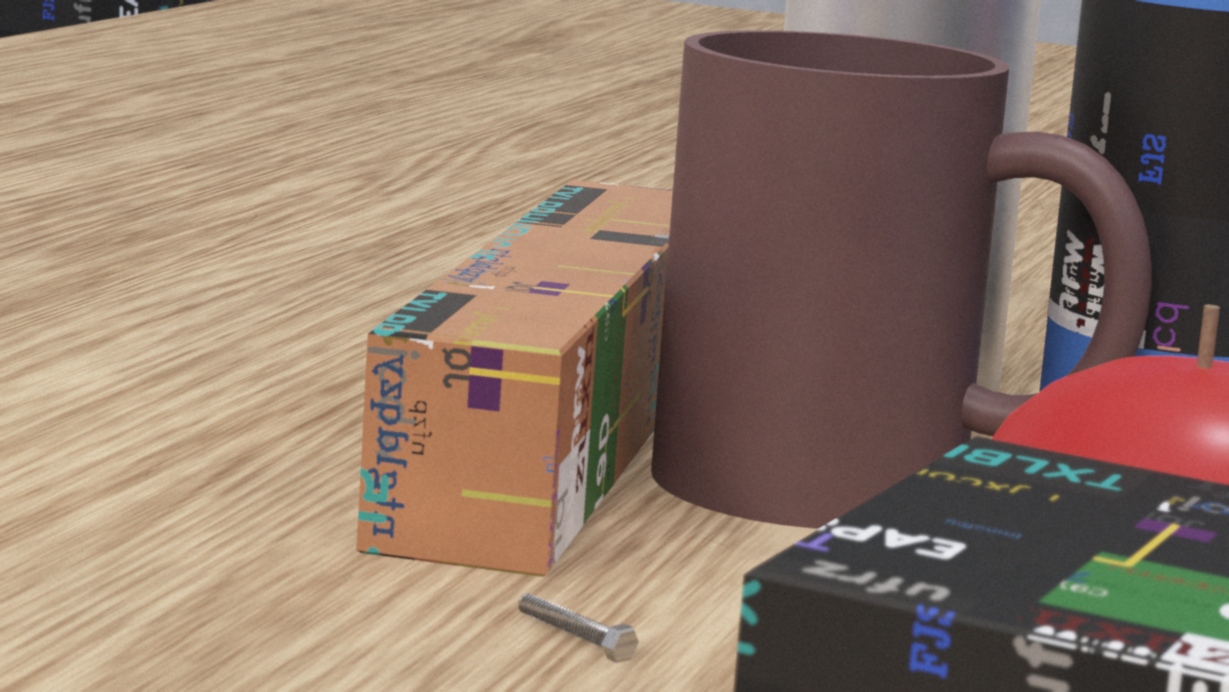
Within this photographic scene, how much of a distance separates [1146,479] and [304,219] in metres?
0.51

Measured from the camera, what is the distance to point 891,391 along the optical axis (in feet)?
1.96

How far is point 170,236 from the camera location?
0.85 meters

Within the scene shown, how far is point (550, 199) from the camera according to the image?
0.70m

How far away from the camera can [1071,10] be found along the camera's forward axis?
398.7cm

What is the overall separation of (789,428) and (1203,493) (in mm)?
190

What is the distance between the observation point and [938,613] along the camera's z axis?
1.156 feet

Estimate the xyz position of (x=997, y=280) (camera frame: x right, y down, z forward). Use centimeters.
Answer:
(9.8, -1.7, 72.0)

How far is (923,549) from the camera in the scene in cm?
37.7

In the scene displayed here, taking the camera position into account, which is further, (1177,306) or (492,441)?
(1177,306)

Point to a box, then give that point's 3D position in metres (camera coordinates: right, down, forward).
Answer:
(517, 385), at (-0.019, 0.008, 0.549)

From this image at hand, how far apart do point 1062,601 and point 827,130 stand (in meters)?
0.24

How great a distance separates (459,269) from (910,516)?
0.783 ft

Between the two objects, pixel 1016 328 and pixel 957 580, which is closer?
pixel 957 580

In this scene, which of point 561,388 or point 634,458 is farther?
point 634,458

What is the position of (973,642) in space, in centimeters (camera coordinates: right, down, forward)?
(4.5, 3.7, 35.0)

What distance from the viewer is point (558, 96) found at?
120.0 cm

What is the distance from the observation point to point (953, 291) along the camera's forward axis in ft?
1.98
